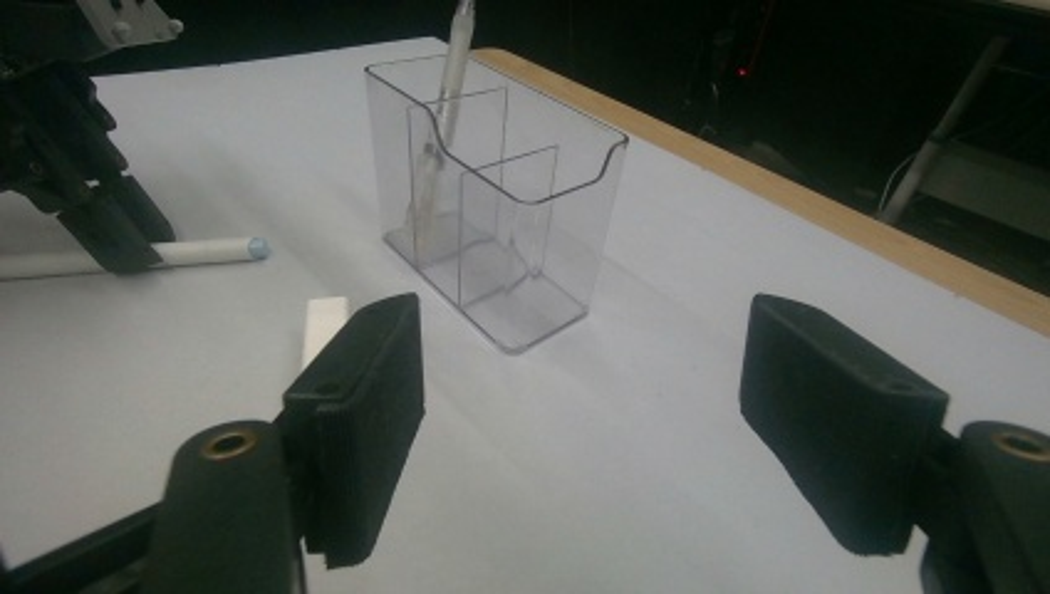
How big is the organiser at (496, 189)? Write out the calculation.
Real size ≈ 12.2 cm
Edge pixels: (453, 304), (504, 74)
Size in the image = √((504 - 453)² + (304 - 74)²) = 236 px
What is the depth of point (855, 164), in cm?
175.9
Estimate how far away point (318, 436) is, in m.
0.065
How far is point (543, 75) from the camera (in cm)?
65.8
